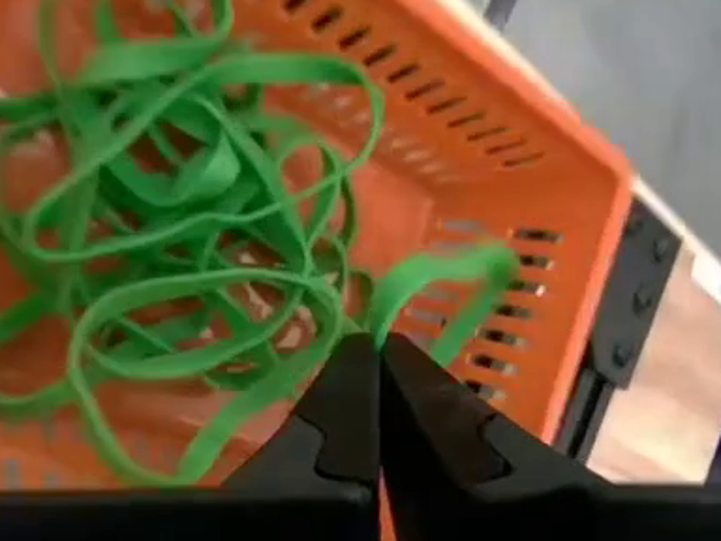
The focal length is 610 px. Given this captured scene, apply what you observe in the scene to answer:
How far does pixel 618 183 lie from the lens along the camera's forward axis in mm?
153

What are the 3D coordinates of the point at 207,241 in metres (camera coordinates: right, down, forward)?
(-0.033, -0.006, 0.130)

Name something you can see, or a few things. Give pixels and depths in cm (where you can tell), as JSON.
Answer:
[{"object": "orange basket", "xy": [498, 124], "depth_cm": 14.6}, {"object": "green band", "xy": [430, 269]}]

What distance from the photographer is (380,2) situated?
0.378 feet

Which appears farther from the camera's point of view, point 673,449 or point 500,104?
point 673,449

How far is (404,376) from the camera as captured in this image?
0.09 metres

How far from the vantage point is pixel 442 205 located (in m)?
0.18

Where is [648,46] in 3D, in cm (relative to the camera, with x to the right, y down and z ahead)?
(76.7, -60.1, 167.6)

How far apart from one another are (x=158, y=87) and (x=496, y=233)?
9.7cm

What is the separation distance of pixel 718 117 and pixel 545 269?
205.1 centimetres

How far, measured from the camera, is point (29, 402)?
12.5 centimetres

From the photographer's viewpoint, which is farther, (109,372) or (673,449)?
(673,449)

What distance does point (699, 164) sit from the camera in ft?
6.06

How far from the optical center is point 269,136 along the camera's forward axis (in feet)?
0.47

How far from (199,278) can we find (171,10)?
56 mm

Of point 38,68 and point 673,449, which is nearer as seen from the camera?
point 38,68

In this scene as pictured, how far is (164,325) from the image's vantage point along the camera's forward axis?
138mm

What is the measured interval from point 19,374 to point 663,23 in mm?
1941
